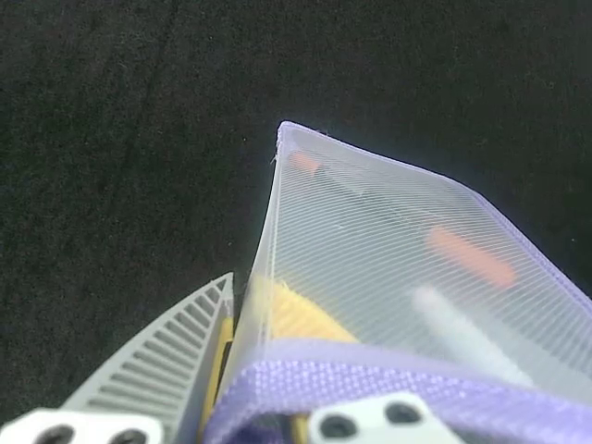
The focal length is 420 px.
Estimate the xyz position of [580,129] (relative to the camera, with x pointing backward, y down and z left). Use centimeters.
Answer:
(-29.1, -6.0, -20.3)

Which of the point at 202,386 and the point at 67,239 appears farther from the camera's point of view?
the point at 67,239

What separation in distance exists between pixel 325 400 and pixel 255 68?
0.716 ft

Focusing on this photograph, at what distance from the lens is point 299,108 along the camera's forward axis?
0.261 meters

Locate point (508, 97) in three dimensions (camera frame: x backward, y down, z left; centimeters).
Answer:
(-28.3, -8.0, -14.9)

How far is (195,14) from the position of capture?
25.4cm

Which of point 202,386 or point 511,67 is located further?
point 511,67

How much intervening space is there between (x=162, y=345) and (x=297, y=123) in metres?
0.189

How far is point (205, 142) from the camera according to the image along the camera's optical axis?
9.93 inches

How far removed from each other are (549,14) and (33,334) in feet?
1.269

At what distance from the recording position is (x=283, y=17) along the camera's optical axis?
0.262 metres

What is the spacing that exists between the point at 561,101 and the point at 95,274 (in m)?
0.322

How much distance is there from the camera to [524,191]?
28.3cm

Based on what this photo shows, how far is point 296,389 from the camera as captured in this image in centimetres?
8.4

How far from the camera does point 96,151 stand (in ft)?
0.797

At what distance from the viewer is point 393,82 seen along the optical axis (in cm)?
27.2

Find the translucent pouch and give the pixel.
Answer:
(388, 250)

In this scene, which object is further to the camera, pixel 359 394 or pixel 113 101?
pixel 113 101
